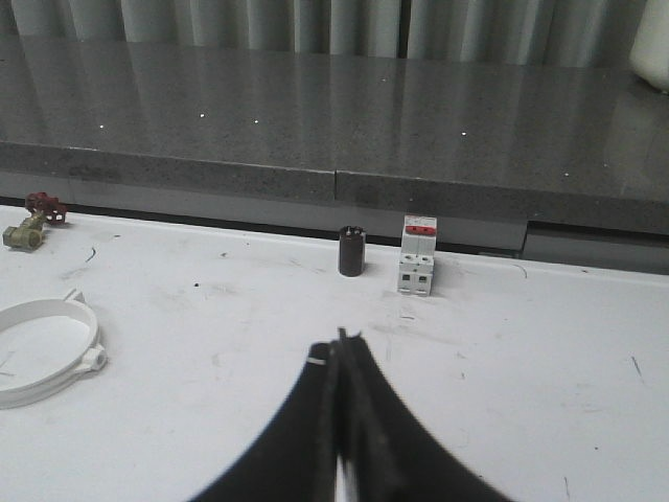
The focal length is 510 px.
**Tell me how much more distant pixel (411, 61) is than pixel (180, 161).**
468 millimeters

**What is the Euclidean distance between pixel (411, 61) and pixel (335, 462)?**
1116 millimeters

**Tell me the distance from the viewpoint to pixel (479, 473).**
378 millimeters

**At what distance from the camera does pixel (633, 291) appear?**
568 millimeters

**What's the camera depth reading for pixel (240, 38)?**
1228 millimeters

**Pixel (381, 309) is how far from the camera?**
538 millimeters

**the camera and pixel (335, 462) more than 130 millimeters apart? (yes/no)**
no

